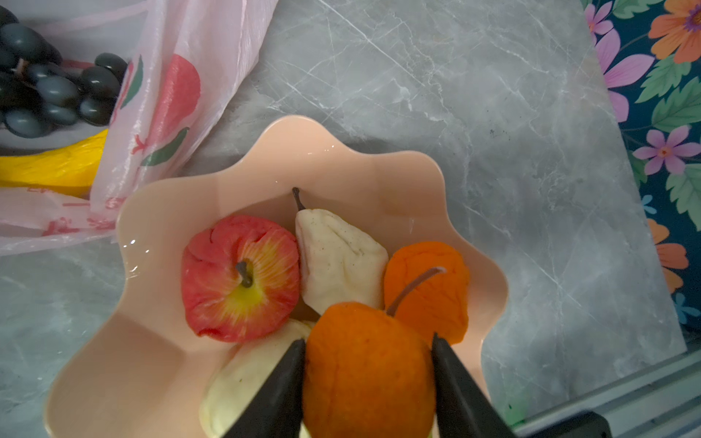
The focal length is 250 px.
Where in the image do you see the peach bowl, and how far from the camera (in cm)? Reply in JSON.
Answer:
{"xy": [342, 151], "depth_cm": 17.7}

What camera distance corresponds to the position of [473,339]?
0.177 meters

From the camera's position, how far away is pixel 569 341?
250mm

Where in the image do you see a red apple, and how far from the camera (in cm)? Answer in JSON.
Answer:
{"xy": [241, 276], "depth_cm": 12.6}

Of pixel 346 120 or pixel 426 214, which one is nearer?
pixel 426 214

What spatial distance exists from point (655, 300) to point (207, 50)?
19.55 inches

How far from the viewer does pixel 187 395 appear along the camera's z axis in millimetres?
152

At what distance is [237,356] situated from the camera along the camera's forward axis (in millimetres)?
136

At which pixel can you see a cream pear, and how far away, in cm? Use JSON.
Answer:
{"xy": [337, 257], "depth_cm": 15.5}

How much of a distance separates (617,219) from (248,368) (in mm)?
399

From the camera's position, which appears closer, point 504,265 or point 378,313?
point 378,313

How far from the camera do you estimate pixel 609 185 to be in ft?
0.971

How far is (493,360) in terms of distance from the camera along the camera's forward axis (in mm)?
230

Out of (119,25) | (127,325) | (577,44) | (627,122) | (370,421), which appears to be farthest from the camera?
(627,122)

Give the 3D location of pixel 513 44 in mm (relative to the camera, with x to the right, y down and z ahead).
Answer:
(179, -191, 300)

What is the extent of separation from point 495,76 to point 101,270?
406mm

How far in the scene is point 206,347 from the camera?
0.166m

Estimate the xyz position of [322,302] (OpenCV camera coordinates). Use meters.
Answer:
(-0.026, 0.052, 0.150)

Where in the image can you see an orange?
(368,375)

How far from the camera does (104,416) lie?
4.78 inches

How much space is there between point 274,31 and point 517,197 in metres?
0.293
